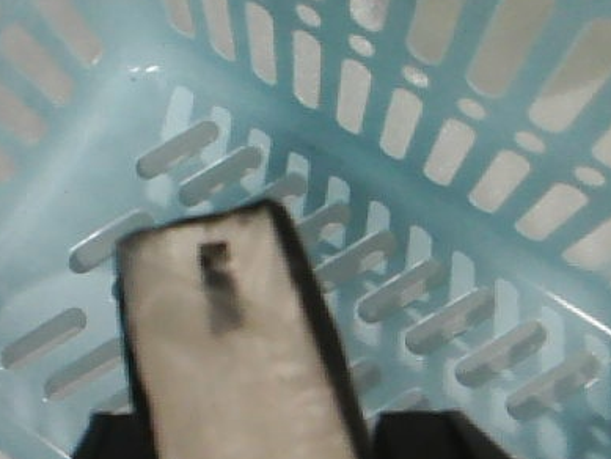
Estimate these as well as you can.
1. Report the depth value at the point at (181, 423). Measure in cm. Round it.
The depth of the point at (181, 423) is 8 cm.
2. What's the straight distance from the point at (574, 192) over to the point at (264, 387) in cm? Round it.
Taking depth into account, the point at (574, 192) and the point at (264, 387) are 18 cm apart.
3. How far away does the point at (558, 14) sit from the point where this was shot in cm? Round it.
The point at (558, 14) sits 18 cm from the camera.
4. Which has the lower depth value, the point at (575, 200) or the point at (236, 222)?
Between the point at (236, 222) and the point at (575, 200), the nearer to the camera turns out to be the point at (236, 222).
5. Find which of the point at (51, 154) and the point at (574, 192) lies farther from the camera.
Of the point at (51, 154) and the point at (574, 192), the more remote from the camera is the point at (51, 154).
6. Tell me the distance from the viewpoint to the point at (264, 387). Measure in cm. Round it.
From the viewpoint of this photo, the point at (264, 387) is 8 cm away.
